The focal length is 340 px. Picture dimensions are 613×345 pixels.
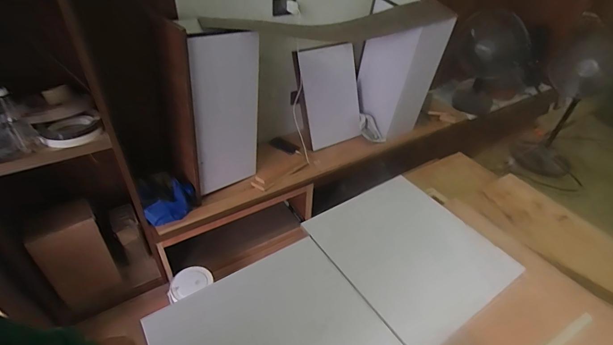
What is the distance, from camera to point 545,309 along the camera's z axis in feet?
3.085

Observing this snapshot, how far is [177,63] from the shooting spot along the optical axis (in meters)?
1.313

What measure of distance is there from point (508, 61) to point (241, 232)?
1837 millimetres

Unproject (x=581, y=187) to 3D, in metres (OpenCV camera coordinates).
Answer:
(1.744, 0.095, 2.183)

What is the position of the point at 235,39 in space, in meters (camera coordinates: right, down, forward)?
(-0.264, -0.495, 1.283)

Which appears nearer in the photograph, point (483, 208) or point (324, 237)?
point (324, 237)

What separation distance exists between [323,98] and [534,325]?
4.362ft

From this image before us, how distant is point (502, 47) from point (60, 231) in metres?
2.379

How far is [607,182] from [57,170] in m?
2.999

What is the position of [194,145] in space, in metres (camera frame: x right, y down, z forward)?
(-0.563, -0.134, 1.729)

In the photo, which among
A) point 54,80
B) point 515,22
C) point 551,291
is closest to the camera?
point 551,291

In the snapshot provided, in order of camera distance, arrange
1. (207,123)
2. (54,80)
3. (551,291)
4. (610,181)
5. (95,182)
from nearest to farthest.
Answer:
1. (551,291)
2. (54,80)
3. (95,182)
4. (207,123)
5. (610,181)

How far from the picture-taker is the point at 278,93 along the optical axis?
1815mm

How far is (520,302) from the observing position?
0.951 m

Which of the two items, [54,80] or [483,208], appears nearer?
[54,80]

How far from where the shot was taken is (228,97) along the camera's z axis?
1.566 metres

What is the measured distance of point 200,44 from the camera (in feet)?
4.076

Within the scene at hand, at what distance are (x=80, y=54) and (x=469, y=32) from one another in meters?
1.945

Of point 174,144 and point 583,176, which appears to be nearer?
point 174,144

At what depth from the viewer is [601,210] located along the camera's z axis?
200.9 cm

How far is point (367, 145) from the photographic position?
6.186ft

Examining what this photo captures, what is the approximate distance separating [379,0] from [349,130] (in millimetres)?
666

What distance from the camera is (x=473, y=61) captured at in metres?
2.130
